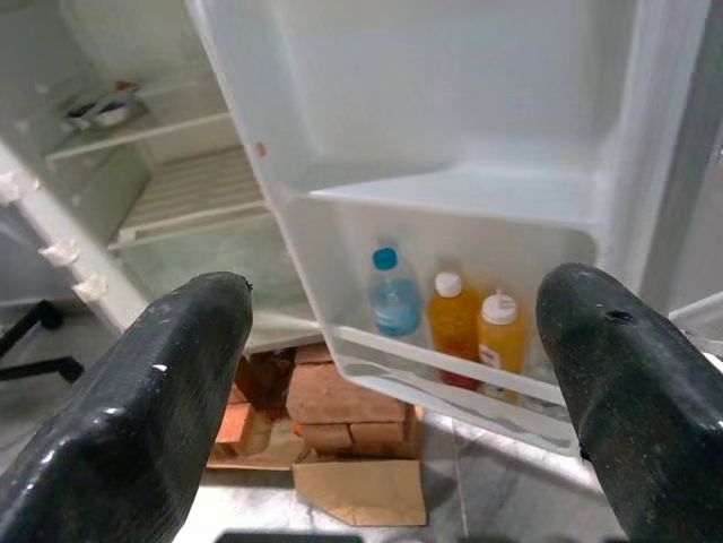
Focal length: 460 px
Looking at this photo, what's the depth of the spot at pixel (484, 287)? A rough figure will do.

approx. 0.52m

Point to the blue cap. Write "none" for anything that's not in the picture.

(385, 259)

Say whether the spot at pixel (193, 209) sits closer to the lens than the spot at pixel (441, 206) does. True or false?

false

